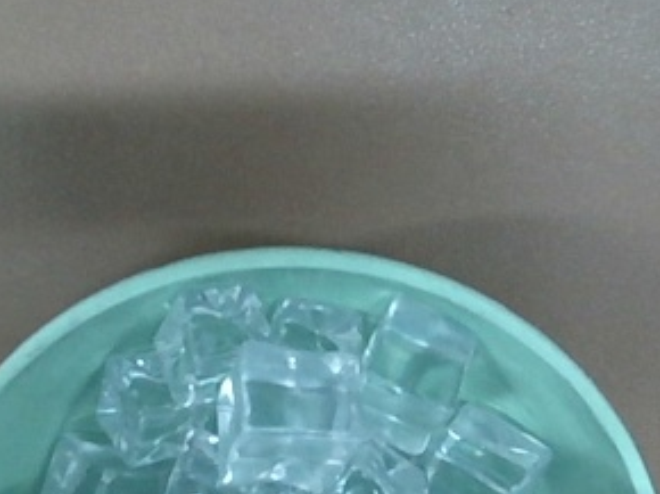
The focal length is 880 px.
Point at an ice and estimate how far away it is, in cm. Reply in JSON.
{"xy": [485, 467], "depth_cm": 18.1}
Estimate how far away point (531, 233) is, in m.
0.198
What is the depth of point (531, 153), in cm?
19.5
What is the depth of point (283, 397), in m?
0.176
